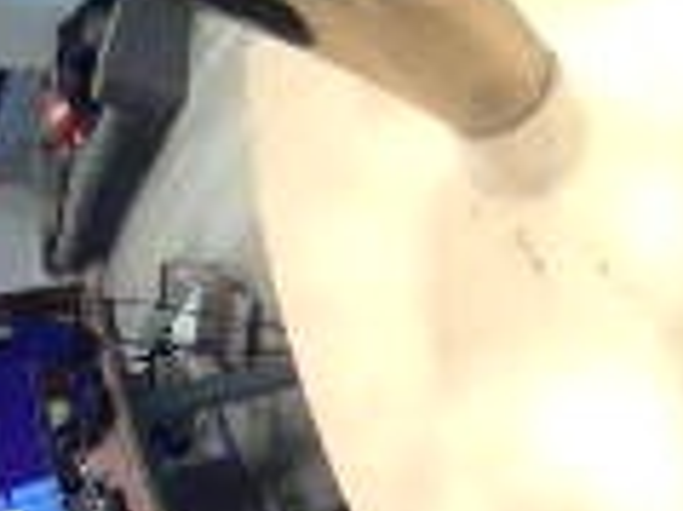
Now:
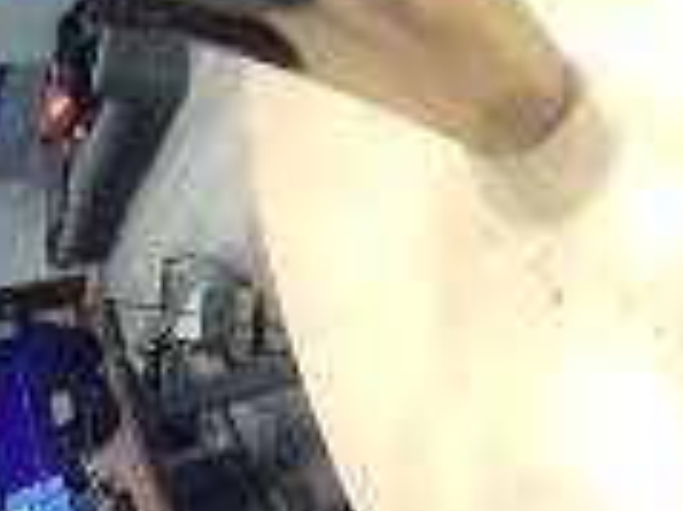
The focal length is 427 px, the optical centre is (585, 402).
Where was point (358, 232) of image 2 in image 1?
[355, 217]
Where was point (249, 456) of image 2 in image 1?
[243, 462]
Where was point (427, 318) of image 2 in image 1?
[419, 296]
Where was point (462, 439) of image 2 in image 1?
[451, 413]
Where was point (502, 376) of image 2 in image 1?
[490, 349]
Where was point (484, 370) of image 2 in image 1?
[474, 344]
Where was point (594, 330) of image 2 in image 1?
[578, 300]
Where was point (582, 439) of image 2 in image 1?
[568, 408]
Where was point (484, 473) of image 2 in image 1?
[473, 447]
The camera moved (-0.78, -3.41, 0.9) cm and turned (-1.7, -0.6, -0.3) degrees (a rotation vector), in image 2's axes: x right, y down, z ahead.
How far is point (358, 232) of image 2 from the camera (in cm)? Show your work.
Match in image 1: (355, 217)
Lens distortion: too large to triangulate
Depth by eye ≈ 34.9 cm
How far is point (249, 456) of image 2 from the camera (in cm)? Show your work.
Match in image 1: (243, 462)
Lens distortion: too large to triangulate
Depth by eye ≈ 160.3 cm
